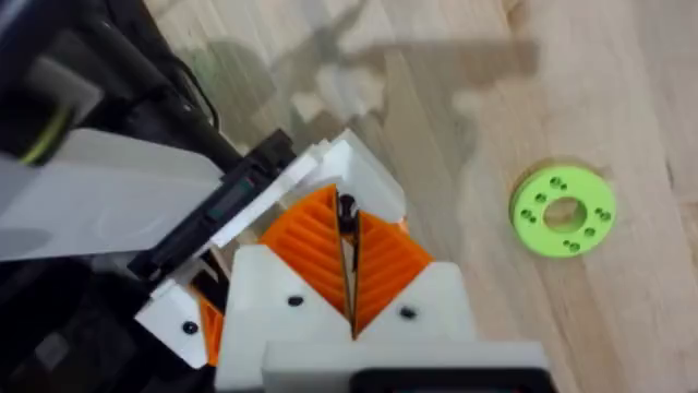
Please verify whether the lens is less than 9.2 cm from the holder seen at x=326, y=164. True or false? False.
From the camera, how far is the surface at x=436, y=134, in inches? I'd estimate 14.7 in.
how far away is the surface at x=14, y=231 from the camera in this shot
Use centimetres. The depth is 12.8 cm.
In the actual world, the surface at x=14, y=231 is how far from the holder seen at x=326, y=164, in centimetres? About 12.3 cm apart.
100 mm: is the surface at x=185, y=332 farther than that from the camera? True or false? True.
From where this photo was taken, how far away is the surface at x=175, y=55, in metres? Approximately 0.372 m.
